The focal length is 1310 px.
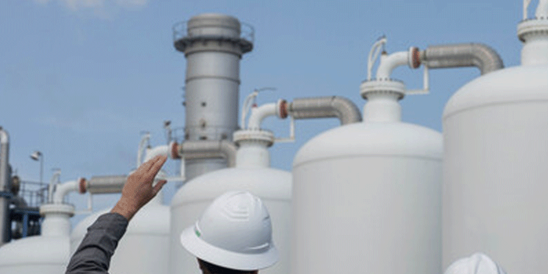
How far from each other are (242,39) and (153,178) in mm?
33876

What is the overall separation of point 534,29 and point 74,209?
1551 cm

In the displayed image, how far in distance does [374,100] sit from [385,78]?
0.42 m

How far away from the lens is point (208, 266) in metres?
4.36

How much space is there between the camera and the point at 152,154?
28.9m

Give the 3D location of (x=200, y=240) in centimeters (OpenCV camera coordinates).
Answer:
(-24, 34, 440)

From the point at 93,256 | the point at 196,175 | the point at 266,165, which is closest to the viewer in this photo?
the point at 93,256

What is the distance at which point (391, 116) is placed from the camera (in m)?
20.0

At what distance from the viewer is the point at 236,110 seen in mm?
37392

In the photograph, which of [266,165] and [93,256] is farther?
[266,165]

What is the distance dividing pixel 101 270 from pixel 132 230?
69.6 feet

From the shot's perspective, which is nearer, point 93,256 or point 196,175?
point 93,256

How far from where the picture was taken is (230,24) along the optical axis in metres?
38.5

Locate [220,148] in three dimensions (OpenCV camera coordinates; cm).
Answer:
(-116, 26, 2875)

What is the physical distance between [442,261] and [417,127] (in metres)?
3.01

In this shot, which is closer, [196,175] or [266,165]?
[266,165]

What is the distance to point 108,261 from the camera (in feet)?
15.0

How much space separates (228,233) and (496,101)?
11.9 meters

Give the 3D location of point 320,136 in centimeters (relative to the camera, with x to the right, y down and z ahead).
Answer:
(70, -1, 1960)

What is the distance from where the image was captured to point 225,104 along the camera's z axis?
1467 inches

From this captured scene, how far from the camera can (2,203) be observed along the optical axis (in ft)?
125

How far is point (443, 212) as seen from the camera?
652 inches

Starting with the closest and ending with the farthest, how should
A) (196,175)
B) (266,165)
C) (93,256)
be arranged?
(93,256) < (266,165) < (196,175)
